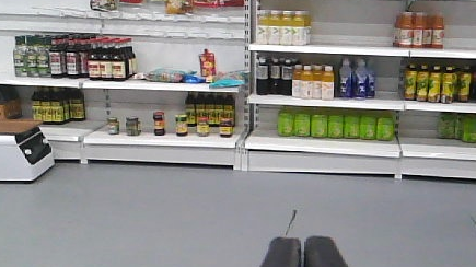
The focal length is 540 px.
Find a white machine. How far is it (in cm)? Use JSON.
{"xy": [3, 150], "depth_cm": 274.8}
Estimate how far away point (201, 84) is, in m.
3.02
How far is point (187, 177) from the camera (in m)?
2.94
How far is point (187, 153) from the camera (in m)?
3.08
